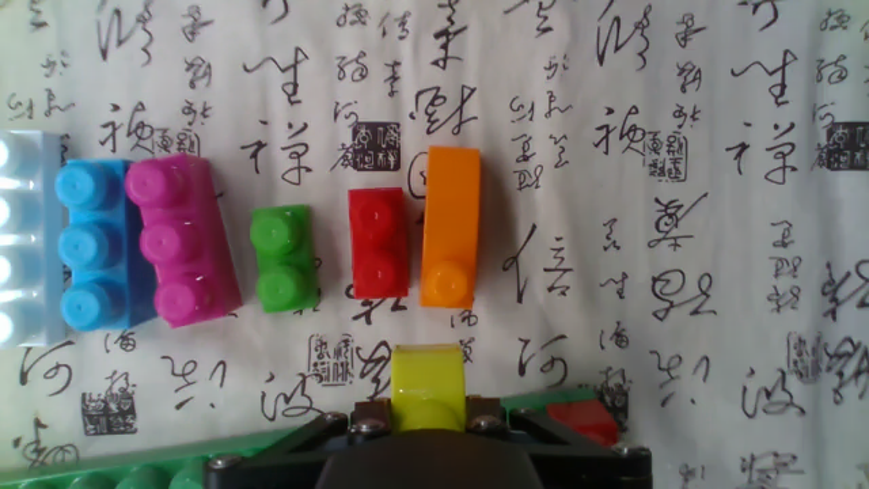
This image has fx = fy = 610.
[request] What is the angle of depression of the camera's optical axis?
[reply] About 87°
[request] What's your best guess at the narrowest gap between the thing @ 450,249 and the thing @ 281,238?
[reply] About 6.5 cm
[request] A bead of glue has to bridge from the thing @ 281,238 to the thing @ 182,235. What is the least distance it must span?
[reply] About 1.7 cm
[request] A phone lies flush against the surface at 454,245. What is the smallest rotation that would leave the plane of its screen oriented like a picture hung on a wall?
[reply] About 77°
